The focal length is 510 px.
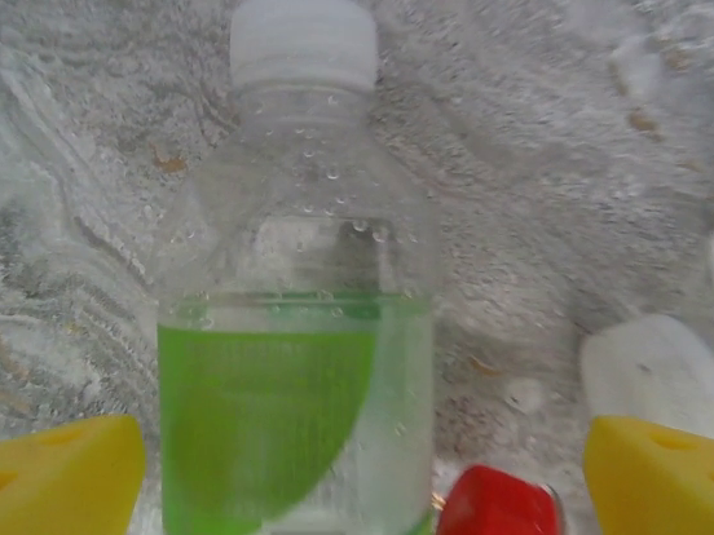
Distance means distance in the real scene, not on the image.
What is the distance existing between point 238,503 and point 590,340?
0.304 ft

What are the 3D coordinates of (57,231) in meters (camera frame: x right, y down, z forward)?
(-0.086, -0.010, 0.145)

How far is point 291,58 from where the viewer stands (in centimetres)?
9.7

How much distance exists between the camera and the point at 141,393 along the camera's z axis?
0.147 m

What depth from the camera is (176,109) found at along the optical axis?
0.464 feet

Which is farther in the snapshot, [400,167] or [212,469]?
[400,167]

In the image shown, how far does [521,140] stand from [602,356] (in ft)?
0.199

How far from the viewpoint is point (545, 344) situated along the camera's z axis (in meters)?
0.143

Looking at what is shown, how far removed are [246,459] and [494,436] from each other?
0.083 metres

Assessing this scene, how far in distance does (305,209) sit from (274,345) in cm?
2.4

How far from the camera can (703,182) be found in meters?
0.139

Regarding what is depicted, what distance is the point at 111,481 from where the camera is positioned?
0.085 metres

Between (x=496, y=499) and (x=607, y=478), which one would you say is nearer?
(x=607, y=478)

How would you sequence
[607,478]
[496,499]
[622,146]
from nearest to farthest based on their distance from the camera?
1. [607,478]
2. [496,499]
3. [622,146]

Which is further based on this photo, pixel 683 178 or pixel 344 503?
pixel 683 178

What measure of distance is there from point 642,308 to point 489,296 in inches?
1.68

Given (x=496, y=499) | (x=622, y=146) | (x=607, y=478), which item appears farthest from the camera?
(x=622, y=146)

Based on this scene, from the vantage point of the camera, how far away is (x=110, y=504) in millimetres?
84

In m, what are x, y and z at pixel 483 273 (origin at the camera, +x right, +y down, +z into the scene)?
(0.035, 0.002, 0.142)

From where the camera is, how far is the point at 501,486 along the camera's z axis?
4.43 inches

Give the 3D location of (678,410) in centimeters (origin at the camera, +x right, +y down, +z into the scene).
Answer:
(6.5, 2.9, 10.3)

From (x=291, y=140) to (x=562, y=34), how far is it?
0.292ft

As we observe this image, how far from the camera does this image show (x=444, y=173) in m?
0.141
